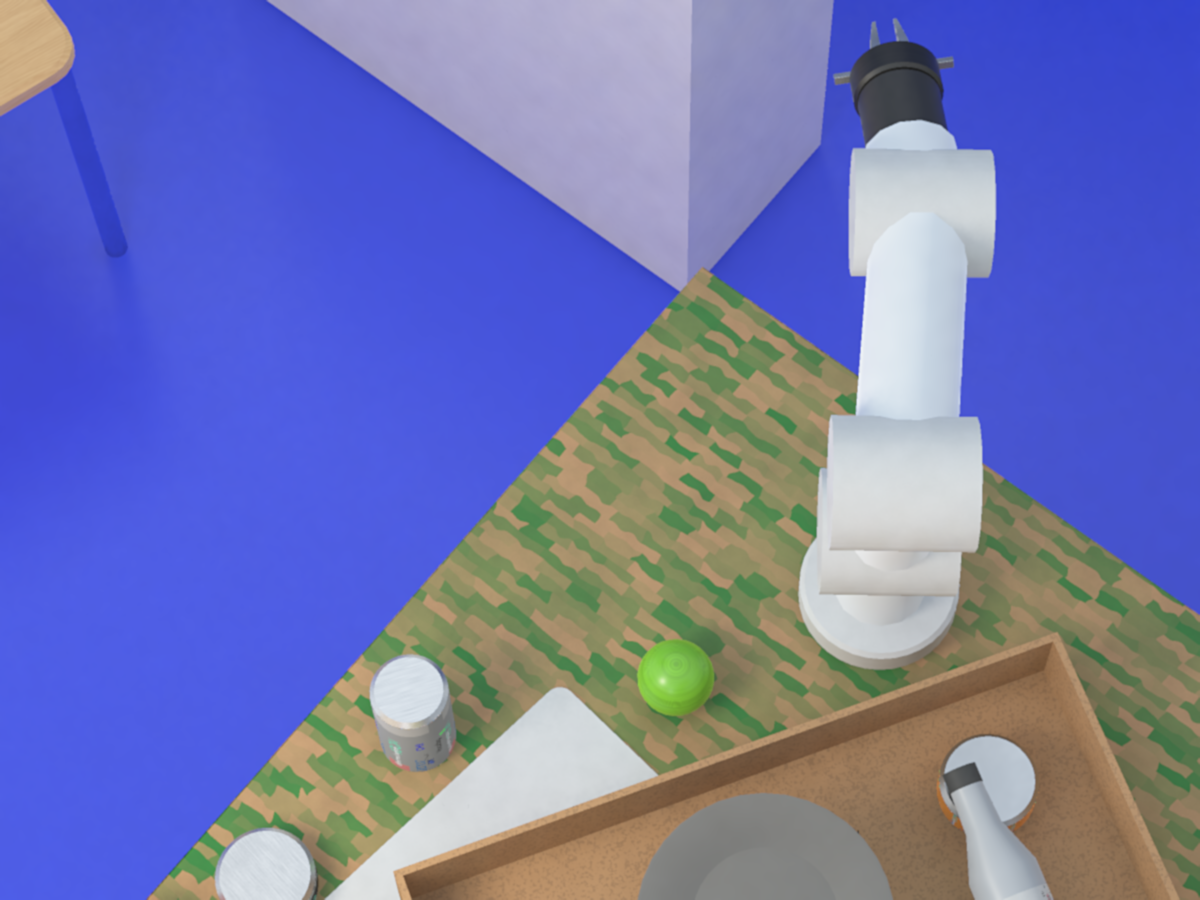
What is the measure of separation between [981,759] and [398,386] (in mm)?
1302

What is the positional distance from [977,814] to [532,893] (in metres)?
0.383

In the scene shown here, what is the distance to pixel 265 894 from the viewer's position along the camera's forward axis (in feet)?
9.104

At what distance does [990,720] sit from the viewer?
9.385ft

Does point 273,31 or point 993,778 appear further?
point 273,31

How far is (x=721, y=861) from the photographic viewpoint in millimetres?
2725

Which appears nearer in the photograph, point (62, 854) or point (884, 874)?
point (884, 874)

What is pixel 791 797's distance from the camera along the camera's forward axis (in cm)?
270.9

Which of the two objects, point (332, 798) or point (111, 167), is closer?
point (332, 798)

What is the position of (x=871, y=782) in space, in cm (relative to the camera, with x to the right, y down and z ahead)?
(23.4, 28.6, 284.0)

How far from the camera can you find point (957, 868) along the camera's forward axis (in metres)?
2.807

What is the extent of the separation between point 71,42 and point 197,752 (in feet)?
2.663

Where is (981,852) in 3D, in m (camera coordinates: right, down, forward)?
(0.317, 0.334, 2.737)

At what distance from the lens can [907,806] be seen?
2.830 meters

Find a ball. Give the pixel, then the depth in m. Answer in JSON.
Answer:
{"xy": [675, 677], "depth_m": 2.818}

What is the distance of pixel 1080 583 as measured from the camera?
9.568 feet

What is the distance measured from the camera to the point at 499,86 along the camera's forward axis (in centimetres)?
386.1

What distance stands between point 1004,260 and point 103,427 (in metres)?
1.100
